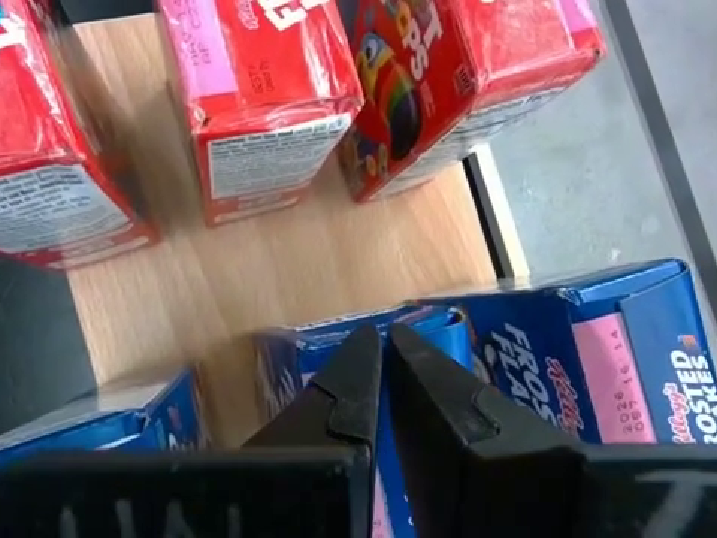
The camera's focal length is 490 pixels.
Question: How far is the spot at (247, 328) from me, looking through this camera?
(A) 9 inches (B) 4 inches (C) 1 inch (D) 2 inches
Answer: A

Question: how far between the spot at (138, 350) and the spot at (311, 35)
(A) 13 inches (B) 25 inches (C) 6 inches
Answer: C

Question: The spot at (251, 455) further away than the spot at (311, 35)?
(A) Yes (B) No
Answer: B

